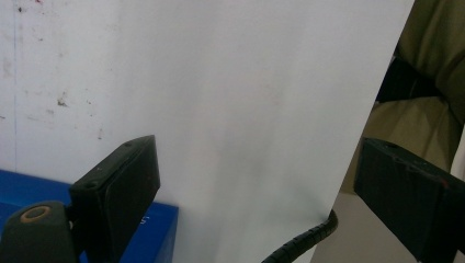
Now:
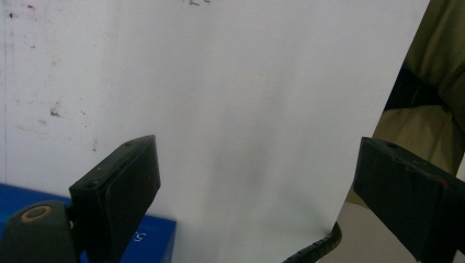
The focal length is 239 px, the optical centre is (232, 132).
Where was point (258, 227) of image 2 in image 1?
[257, 212]
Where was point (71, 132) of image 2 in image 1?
[78, 121]
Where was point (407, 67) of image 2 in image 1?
[404, 58]
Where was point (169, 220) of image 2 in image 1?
[171, 206]
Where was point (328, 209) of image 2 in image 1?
[325, 195]
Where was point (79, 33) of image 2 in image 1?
[84, 25]
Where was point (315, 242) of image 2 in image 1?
[311, 228]
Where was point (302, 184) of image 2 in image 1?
[299, 170]
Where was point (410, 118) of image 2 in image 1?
[407, 109]
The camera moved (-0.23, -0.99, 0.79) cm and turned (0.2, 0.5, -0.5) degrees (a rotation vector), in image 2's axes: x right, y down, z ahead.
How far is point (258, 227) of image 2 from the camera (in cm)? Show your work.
In image 1: (257, 212)
Lens distortion: small
With the camera's turn undone = (257, 212) rotated by (-0.2, -0.5, 0.5) degrees = (254, 213)
Shift in y = 213 - 227 = -14 px
Pixels from centre = 213 - 132 = 81 px
Depth = (focal length * move down - pixels from centre * move ahead) / shift = (239 * (-0.99) - 81 * 0.79) / (-14) = (-236.61 - 63.99) / (-14) = -300.6 / (-14) = 21.5 cm
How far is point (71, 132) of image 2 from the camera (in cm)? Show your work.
In image 1: (78, 121)
Lens distortion: small
With the camera's turn undone = (78, 121) rotated by (-0.2, -0.5, 0.5) degrees = (75, 120)
Shift in y = 120 - 132 = -12 px
Pixels from centre = 120 - 132 = -12 px
Depth = (focal length * move down - pixels from centre * move ahead) / shift = (239 * (-0.99) - (-12) * 0.79) / (-12) = (-236.61 - (-9.48)) / (-12) = -227.13 / (-12) = 18.9 cm
